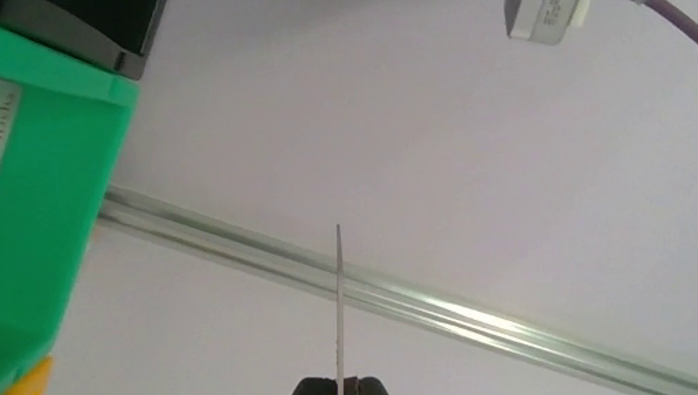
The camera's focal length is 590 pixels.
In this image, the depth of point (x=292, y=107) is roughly 46.7 cm.
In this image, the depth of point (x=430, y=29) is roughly 40.5 cm.
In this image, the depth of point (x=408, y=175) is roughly 49.9 cm.
